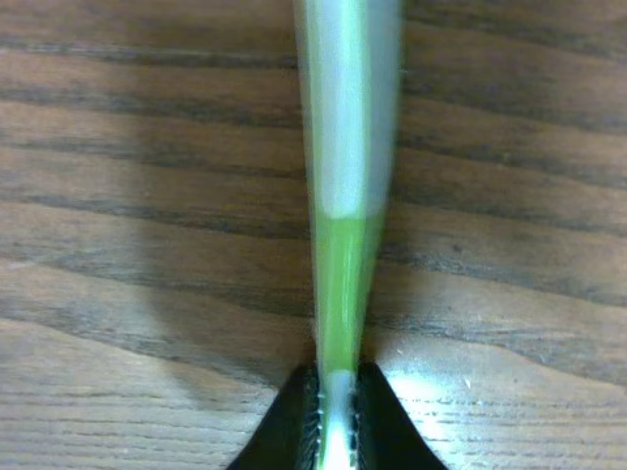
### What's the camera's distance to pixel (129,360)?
9.6 centimeters

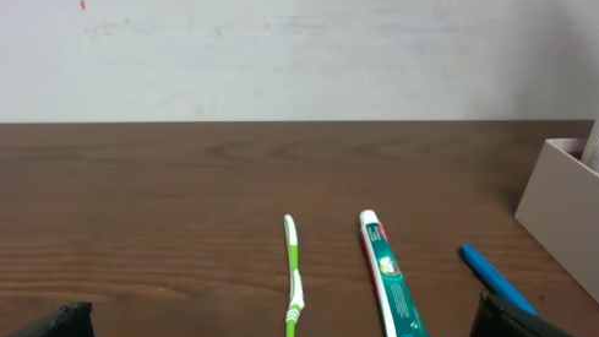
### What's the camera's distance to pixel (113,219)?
38.7 centimeters

